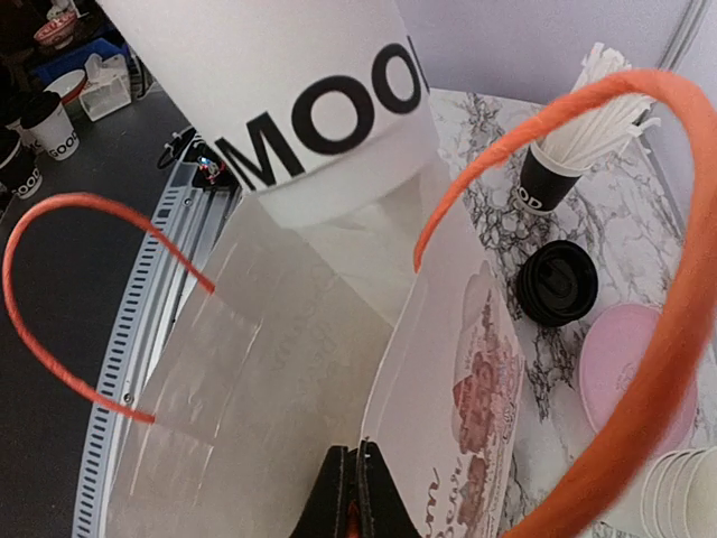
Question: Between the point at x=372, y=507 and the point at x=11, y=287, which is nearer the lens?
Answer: The point at x=372, y=507

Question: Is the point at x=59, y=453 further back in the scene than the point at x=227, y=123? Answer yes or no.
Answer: Yes

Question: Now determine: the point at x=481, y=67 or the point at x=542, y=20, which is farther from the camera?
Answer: The point at x=481, y=67

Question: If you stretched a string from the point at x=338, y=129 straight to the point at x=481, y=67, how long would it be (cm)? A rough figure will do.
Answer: 68 centimetres

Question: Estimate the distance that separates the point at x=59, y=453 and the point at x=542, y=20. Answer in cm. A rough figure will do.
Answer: 96 centimetres

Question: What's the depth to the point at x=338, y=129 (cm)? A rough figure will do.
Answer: 9 centimetres

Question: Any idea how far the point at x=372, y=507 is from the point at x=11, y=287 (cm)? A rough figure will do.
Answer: 65 centimetres

